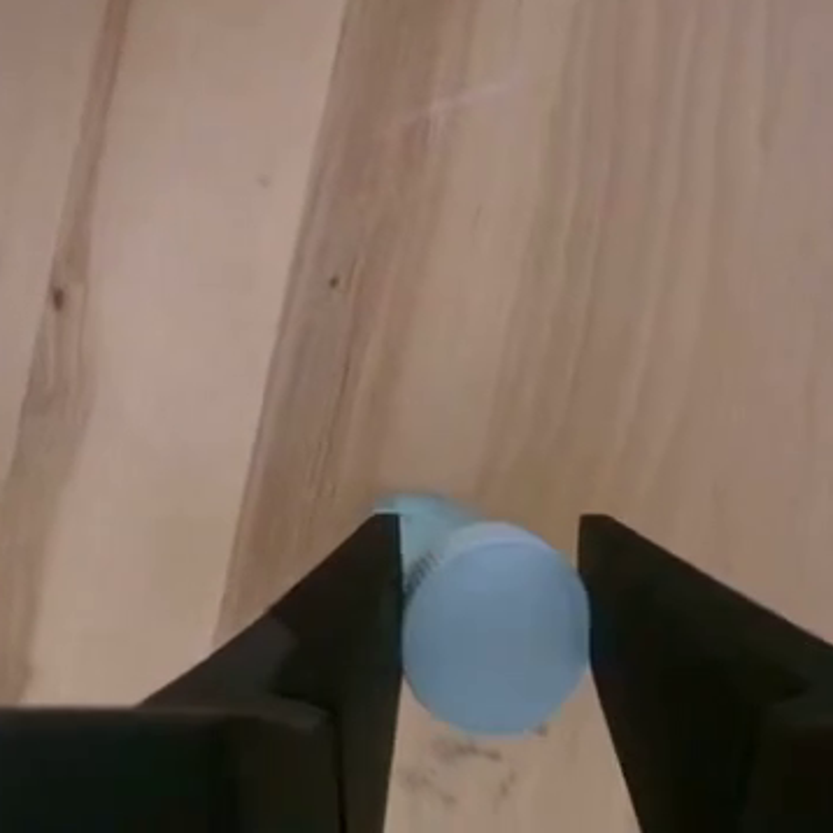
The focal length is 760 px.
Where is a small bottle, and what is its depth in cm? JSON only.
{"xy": [496, 599], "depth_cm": 10.1}
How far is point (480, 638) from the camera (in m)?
0.101
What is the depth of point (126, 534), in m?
0.157
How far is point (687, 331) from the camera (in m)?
0.165
